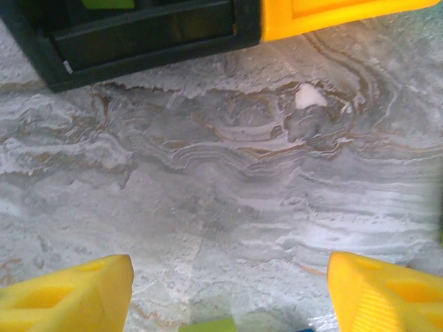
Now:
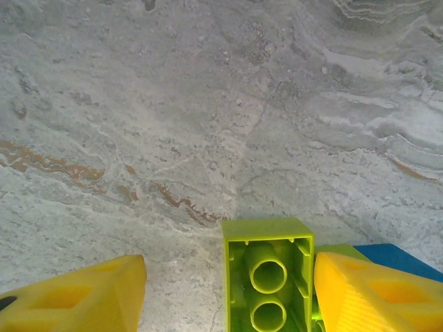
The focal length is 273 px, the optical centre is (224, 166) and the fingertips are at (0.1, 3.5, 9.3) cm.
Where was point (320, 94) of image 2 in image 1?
[239, 226]
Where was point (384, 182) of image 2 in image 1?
[296, 281]
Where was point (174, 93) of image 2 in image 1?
[141, 238]
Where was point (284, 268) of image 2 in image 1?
out of view
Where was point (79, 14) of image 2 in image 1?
[79, 197]
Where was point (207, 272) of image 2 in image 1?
out of view
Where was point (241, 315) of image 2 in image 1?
out of view
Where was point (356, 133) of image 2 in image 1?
[268, 249]
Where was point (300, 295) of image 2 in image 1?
out of view
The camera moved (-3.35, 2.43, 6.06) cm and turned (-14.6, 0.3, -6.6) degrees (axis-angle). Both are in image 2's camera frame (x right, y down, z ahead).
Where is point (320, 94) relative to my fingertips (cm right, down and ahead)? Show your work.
Match in image 1: (239, 226)
Lens distortion: small
Corrected for the turn = (239, 226) rotated by (14.6, -0.3, 6.6) degrees = (234, 157)
Shift in x = 234 - 320 = -86 px
Pixels from centre = 234 - 224 = 10 px
Depth = (focal length * move right - pixels from centre * move ahead) / shift = (273 * (-3.35) - 10 * 6.06) / (-86) = (-914.55 - 60.6) / (-86) = -975.15 / (-86) = 11.3 cm
Right of the camera = (x - centre x) * depth / focal length = (320 - 224) * 11.3 / 273 = 4.0 cm
Down from the camera = (y - centre y) * depth / focal length = (94 - 166) * 11.3 / 273 = -3.0 cm
Offset = (right, down, depth) - fingertips = (4.0, -3.0, 11.3) - (0.1, 3.5, 9.3) = (3.9, -6.5, 2.0) cm
Would the fingertips close on that exact spot? no
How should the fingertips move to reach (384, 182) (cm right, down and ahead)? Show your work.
Match in image 1: (296, 281)
Lens distortion: small
Corrected for the turn = (296, 281) rotated by (14.6, -0.3, 6.6) degrees = (280, 212)
Shift in x = 280 - 384 = -104 px
Pixels from centre = 280 - 224 = 56 px
Depth = (focal length * move right - pixels from centre * move ahead) / shift = (273 * (-3.35) - 56 * 6.06) / (-104) = (-914.55 - 339.36) / (-104) = -1253.91 / (-104) = 12.1 cm
Right of the camera = (x - centre x) * depth / focal length = (384 - 224) * 12.1 / 273 = 7.1 cm
Down from the camera = (y - centre y) * depth / focal length = (182 - 166) * 12.1 / 273 = 0.7 cm
Offset = (right, down, depth) - fingertips = (7.1, 0.7, 12.1) - (0.1, 3.5, 9.3) = (7.0, -2.8, 2.8) cm
Would the fingertips close on that exact spot? no
